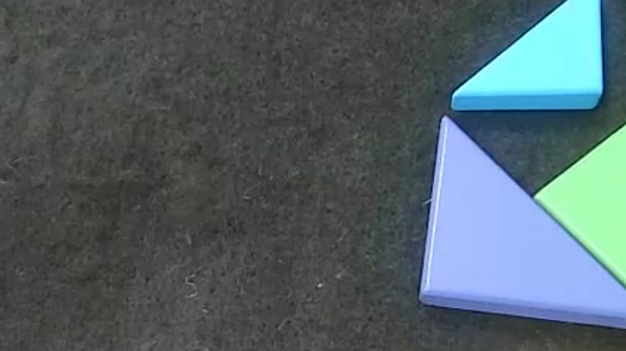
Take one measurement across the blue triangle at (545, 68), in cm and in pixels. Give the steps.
True size: about 2.3 cm
Edge pixels: (519, 37), (579, 110)
Size in pixels = sqrt((579 - 519)^2 + (110 - 37)^2) = 94 px
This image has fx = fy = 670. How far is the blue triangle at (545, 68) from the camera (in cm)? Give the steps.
Depth = focal length * true size / size in pixels = 670 * 2.3 / 94 = 16.4 cm
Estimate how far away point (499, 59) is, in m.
0.165
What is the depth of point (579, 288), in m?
0.141
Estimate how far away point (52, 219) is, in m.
0.187
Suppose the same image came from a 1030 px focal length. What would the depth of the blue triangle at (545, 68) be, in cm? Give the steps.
Depth = focal length * true size / size in pixels = 1030 * 2.3 / 94 = 25.2 cm
